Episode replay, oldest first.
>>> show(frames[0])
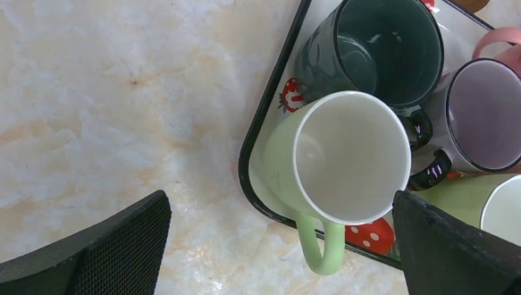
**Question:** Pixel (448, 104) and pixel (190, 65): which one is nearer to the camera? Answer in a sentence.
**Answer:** Comparing pixel (448, 104) and pixel (190, 65), the smaller distance from the camera belongs to pixel (448, 104).

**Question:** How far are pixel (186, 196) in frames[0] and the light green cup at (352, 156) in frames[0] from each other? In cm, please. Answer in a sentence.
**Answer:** The 3D distance between pixel (186, 196) in frames[0] and the light green cup at (352, 156) in frames[0] comes to 13.2 cm.

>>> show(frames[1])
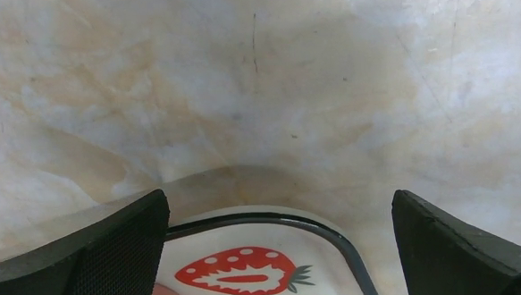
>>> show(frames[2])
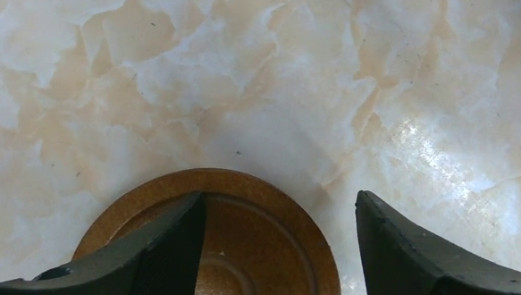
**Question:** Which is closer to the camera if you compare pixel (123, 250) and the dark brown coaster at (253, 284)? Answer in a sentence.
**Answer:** Comparing how far pixel (123, 250) and the dark brown coaster at (253, 284) are from the camera, the nearer is pixel (123, 250).

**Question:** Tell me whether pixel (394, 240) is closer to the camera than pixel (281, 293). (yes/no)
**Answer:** yes

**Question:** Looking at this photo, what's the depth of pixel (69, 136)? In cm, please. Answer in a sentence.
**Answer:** From the lens, pixel (69, 136) is about 16.0 cm away.

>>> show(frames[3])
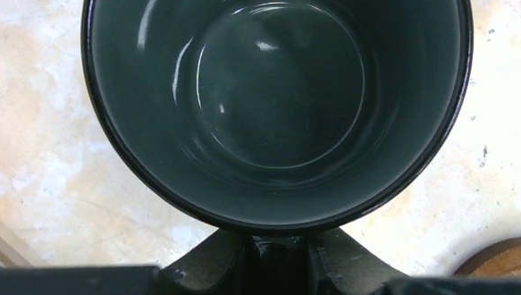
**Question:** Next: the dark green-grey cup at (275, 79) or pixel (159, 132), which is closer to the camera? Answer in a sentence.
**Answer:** Out of the dark green-grey cup at (275, 79) and pixel (159, 132), closest to the camera is pixel (159, 132).

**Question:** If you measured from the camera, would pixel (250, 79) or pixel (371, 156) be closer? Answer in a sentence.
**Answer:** Of pixel (250, 79) and pixel (371, 156), the camera is closer to pixel (371, 156).

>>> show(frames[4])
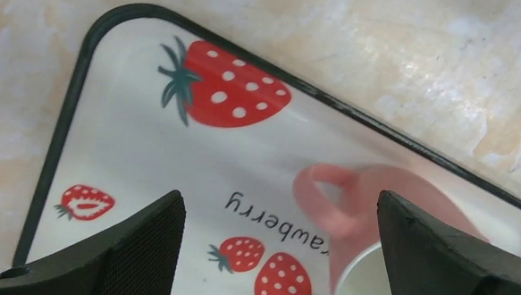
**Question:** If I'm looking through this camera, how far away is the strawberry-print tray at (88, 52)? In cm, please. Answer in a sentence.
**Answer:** The camera is separated from the strawberry-print tray at (88, 52) by 24.8 cm.

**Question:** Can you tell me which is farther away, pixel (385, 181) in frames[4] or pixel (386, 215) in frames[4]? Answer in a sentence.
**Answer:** For pixel (385, 181) in frames[4] versus pixel (386, 215) in frames[4], the deeper object is pixel (385, 181) in frames[4].

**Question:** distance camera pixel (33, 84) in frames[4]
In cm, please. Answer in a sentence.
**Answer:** Pixel (33, 84) in frames[4] appears at a camera distance of 27.0 cm.

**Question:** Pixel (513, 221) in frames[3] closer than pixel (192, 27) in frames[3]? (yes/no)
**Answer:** no

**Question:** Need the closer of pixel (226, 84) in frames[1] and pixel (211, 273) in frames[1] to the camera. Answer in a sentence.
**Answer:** Of the two, pixel (226, 84) in frames[1] and pixel (211, 273) in frames[1], the one nearest the camera is pixel (226, 84) in frames[1].

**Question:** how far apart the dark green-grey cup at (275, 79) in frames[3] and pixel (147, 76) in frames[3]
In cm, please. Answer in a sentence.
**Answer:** The real-world distance between the dark green-grey cup at (275, 79) in frames[3] and pixel (147, 76) in frames[3] is approximately 4.4 cm.

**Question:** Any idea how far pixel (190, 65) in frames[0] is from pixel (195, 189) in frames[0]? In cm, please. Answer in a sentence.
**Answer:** Measured point to point, pixel (190, 65) in frames[0] and pixel (195, 189) in frames[0] are 10.0 cm apart.

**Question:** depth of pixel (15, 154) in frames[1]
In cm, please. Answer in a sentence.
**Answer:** The photo places pixel (15, 154) in frames[1] at a depth of 15.0 cm.

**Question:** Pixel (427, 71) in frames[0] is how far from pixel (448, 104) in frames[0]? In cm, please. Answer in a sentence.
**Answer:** The Euclidean distance from pixel (448, 104) in frames[0] to pixel (427, 71) in frames[0] measures 3.1 cm.

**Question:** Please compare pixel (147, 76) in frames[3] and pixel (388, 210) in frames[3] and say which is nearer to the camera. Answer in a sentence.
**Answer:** Comparing pixel (147, 76) in frames[3] with pixel (388, 210) in frames[3], the nearer to the camera is pixel (147, 76) in frames[3].

